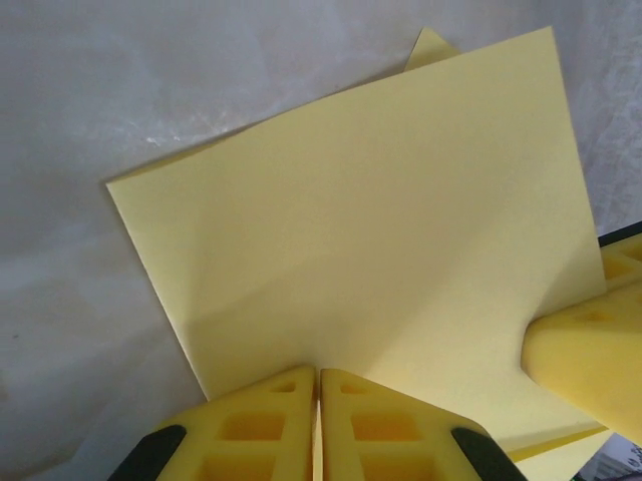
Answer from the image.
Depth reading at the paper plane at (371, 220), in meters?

0.082 m.

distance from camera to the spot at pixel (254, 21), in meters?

0.064 m.

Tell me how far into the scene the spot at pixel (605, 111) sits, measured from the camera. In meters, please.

0.211 m.

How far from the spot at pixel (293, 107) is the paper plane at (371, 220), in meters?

0.027 m.

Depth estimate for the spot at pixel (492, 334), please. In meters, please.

0.095 m.

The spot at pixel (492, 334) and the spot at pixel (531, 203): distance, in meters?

0.032 m.

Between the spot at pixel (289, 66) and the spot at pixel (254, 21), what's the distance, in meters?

0.010 m.

